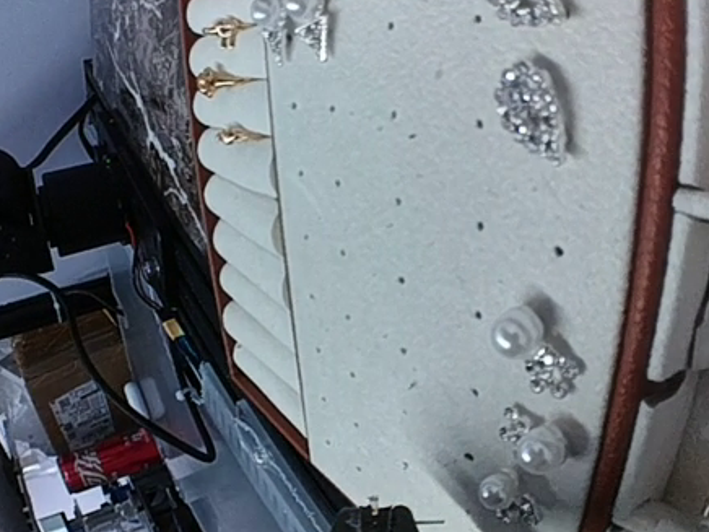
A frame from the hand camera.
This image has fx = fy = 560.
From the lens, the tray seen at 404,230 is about 0.09 m away.
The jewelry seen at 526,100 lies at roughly 0.06 m from the camera.
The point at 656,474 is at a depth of 0.07 m.
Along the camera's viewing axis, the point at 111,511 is 2.90 m out.
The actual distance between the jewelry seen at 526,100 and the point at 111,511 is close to 3.52 m.
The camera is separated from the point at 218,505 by 0.45 m.
